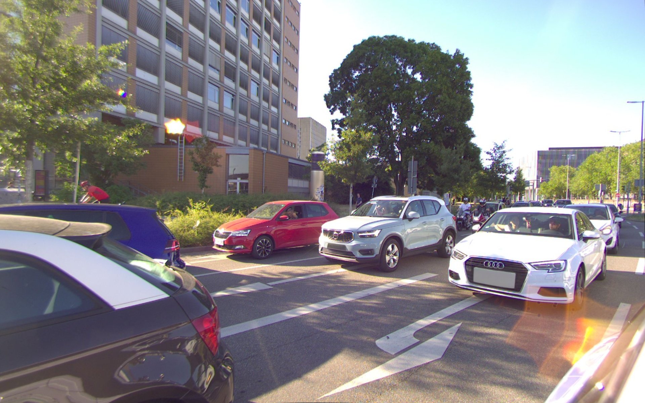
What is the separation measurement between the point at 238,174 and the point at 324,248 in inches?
934

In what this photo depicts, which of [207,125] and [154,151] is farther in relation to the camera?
[207,125]

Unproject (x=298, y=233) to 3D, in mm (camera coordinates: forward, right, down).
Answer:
(9306, -560, 976)

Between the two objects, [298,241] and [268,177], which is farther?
[268,177]

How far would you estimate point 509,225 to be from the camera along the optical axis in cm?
658

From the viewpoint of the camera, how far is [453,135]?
3421cm

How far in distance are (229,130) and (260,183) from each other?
19493 millimetres

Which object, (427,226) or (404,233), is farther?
(427,226)

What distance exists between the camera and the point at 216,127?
138 feet

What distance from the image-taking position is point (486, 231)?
5.82 meters

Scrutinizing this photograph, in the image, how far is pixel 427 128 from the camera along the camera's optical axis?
32.5 metres

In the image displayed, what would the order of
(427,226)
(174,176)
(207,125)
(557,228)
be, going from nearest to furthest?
(557,228) → (427,226) → (174,176) → (207,125)

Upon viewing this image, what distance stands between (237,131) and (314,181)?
27.3 meters

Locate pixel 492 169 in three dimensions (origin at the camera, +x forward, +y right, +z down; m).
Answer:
(32.15, 16.84, -2.67)

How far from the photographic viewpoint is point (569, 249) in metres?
4.65

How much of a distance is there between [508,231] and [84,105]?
10.3 metres

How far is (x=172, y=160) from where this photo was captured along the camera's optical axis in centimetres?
2887

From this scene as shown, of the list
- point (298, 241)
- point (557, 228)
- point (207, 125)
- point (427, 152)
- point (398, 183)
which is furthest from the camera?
point (398, 183)

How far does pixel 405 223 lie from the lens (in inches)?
295

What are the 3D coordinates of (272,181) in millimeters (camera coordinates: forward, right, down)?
(30191, -4157, -1444)

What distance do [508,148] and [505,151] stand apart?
1.84 ft

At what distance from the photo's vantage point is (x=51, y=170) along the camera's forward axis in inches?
1130

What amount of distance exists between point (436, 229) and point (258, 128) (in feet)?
154
